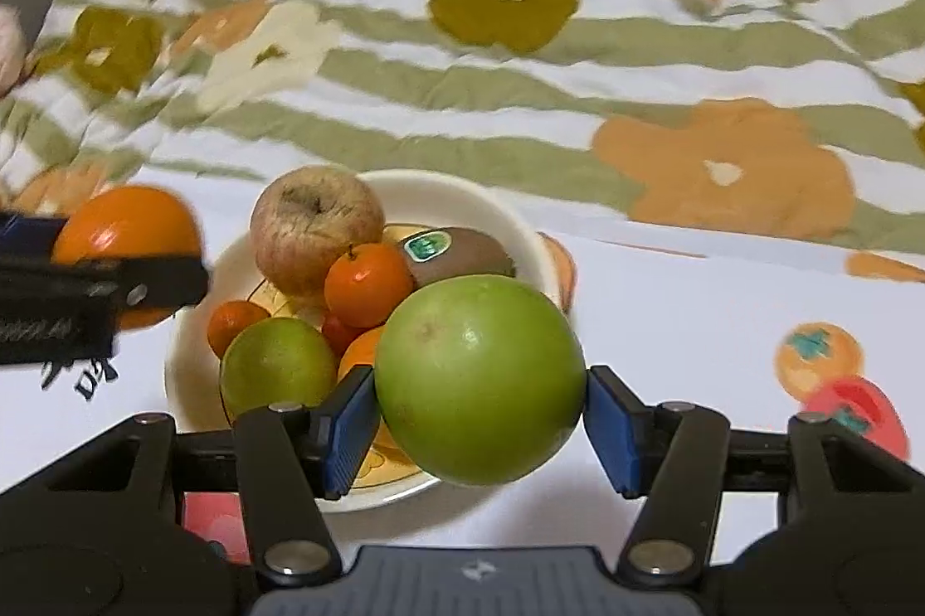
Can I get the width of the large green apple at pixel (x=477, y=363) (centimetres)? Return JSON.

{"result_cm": 4.5}

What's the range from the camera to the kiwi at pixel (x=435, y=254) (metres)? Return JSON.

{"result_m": 0.291}

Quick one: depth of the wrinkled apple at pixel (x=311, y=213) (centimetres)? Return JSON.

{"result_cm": 29.5}

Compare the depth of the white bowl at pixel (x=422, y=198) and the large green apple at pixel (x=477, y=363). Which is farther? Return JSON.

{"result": "white bowl"}

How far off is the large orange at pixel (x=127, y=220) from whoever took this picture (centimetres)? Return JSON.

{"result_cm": 19.3}

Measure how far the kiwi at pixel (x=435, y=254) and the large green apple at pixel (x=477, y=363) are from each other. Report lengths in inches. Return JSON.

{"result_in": 6.8}

